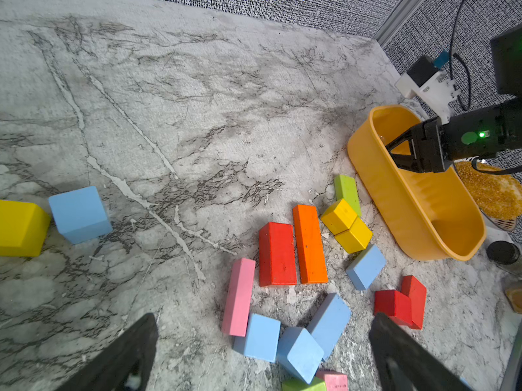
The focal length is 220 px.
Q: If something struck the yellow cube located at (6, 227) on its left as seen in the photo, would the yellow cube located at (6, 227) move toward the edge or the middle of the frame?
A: the middle
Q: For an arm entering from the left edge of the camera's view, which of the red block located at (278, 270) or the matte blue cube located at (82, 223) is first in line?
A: the matte blue cube
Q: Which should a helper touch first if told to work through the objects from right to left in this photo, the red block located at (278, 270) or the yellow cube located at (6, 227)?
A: the red block
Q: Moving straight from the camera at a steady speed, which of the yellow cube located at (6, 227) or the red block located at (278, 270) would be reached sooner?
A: the yellow cube
